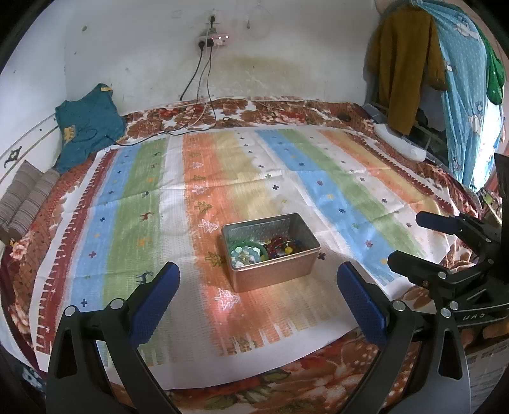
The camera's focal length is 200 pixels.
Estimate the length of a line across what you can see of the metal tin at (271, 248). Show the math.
Physical span ≈ 11.3 cm
Opposite edges: (266, 218), (278, 283)
Span in pixels = √((278 − 266)² + (283 − 218)²) = 66 px
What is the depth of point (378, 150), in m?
0.856
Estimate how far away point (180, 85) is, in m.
0.888
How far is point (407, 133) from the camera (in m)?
0.862
